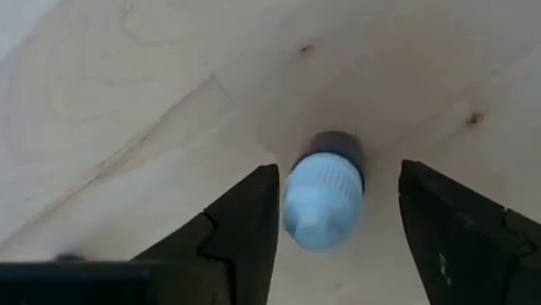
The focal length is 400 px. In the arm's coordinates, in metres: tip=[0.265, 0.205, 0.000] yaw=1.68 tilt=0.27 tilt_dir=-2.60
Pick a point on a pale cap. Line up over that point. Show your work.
Pale cap: at (323, 200)
Where the gripper would land: (336, 172)
Gap right in the picture ≈ -0.002 m
Gap up in the picture ≈ 0.001 m
Picture right, in the arm's axes = (cos(yaw), sin(yaw)) = (cos(1.68), sin(1.68)) = (-0.109, 0.994)
Picture up, in the arm's axes = (-sin(yaw), cos(yaw)) = (-0.994, -0.109)
Move = gap right × picture right + gap up × picture up = -0.002 × (-0.109, 0.994) + 0.001 × (-0.994, -0.109) = (-0.001, -0.002) m
Goal = tip + move = (0.265, 0.205) + (-0.001, -0.002) = (0.264, 0.203) m
Distance to move = √((-0.001)² + (-0.002)²) = 0.002 m
Already lined up (within 0.02 m)? 0.002 < 0.02, so yes
